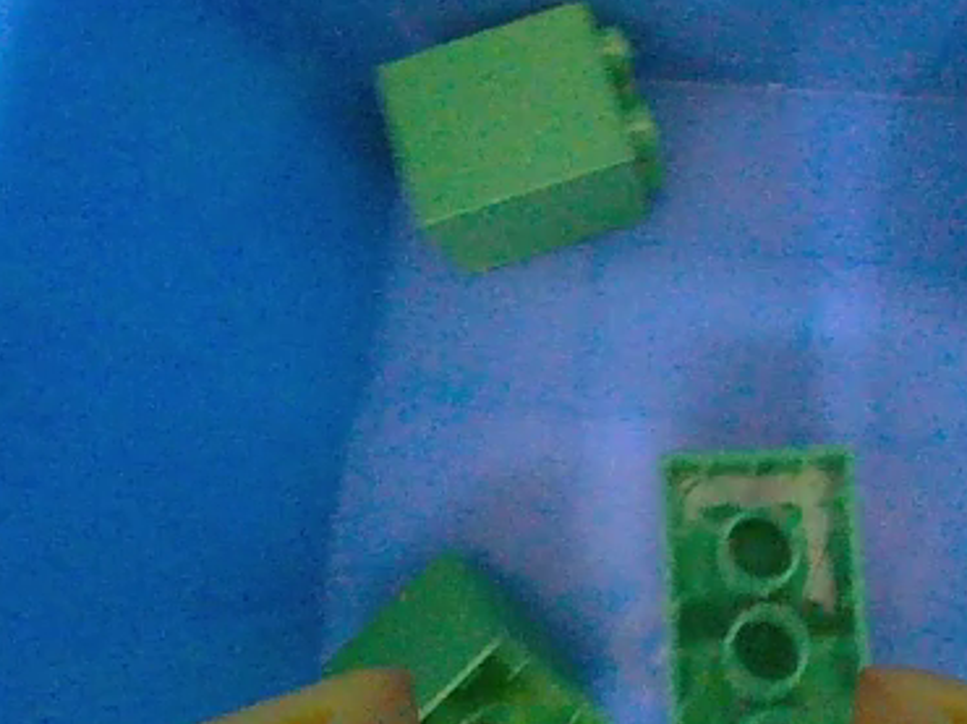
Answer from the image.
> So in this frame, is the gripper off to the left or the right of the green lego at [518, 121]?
right
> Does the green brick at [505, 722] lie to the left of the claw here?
yep
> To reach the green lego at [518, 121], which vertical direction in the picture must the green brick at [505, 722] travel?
up
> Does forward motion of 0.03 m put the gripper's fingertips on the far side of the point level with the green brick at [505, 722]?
nope
